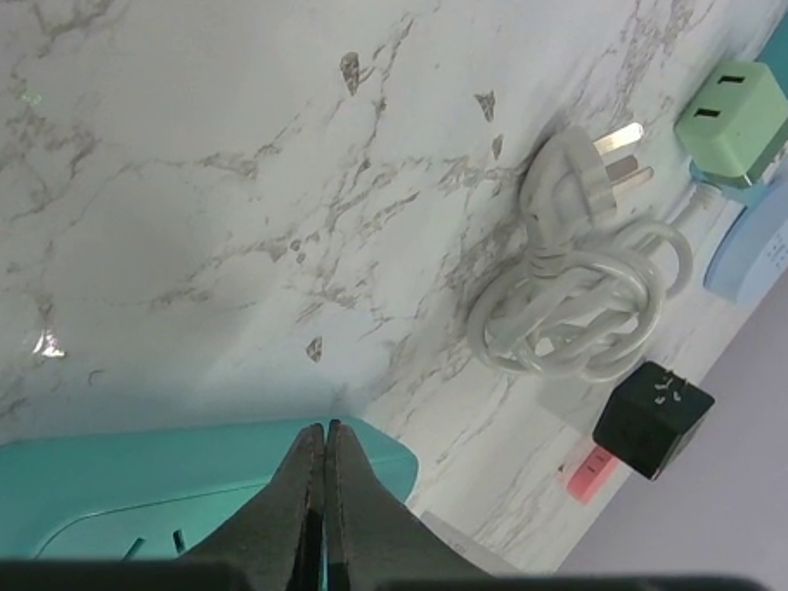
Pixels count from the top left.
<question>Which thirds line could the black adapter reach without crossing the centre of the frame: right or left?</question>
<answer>right</answer>
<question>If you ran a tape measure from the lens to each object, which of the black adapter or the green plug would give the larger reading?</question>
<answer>the black adapter</answer>
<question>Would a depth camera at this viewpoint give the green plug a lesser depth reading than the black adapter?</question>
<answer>yes</answer>
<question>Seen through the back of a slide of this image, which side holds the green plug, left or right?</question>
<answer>left</answer>
